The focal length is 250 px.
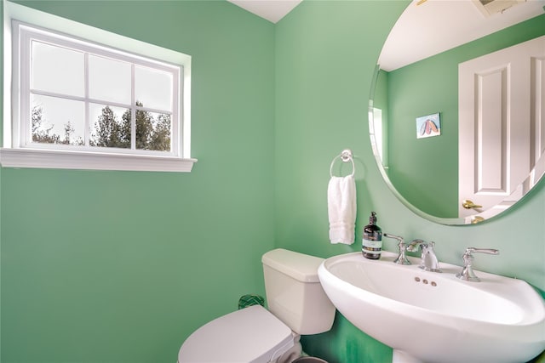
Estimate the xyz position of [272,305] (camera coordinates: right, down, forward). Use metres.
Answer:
(0.00, 0.69, 1.39)

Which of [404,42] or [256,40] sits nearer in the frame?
[404,42]

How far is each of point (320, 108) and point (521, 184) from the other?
949 millimetres

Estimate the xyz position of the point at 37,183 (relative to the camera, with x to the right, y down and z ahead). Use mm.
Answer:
(-1033, 7, 1096)

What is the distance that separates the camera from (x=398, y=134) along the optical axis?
1.12 metres

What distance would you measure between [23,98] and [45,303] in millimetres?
943

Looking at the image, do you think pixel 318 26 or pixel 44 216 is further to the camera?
pixel 318 26

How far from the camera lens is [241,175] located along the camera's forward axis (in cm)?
165

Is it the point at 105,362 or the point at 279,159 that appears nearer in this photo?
the point at 105,362

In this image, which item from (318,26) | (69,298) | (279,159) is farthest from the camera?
(279,159)

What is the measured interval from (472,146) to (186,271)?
4.90ft

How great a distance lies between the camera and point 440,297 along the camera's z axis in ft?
2.76

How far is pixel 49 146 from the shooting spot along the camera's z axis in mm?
1210

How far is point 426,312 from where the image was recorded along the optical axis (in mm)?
596

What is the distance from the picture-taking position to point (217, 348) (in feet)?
3.41

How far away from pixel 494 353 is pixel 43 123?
187 cm

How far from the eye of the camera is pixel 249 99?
5.53 ft

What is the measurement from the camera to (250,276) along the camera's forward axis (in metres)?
1.69

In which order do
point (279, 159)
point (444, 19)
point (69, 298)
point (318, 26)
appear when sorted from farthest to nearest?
point (279, 159) → point (318, 26) → point (69, 298) → point (444, 19)

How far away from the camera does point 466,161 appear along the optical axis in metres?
0.92

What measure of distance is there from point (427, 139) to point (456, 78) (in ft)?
0.80

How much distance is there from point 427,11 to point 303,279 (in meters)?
1.25

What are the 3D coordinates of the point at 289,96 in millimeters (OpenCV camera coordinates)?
(112, -576, 1684)
